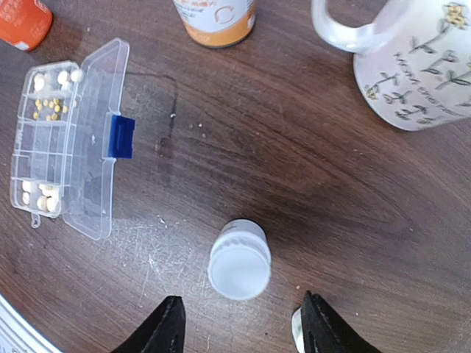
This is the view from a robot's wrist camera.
### With y measured upward from the image's bottom edge, which of the white cap near (239, 270) or the flowered mug comes first when sorting by y descending?
The flowered mug.

### If a tag for the gripper must sit beside it facing away from the flowered mug, should it go on the gripper's left or right side?
Left.

### Would shifting the gripper to the left, as the camera sees it, shrink its sideways misalignment with the flowered mug?
No.

### Scanning this photo from bottom to top, which do you reach first, the flowered mug or the white cap near (239, 270)?
The white cap.

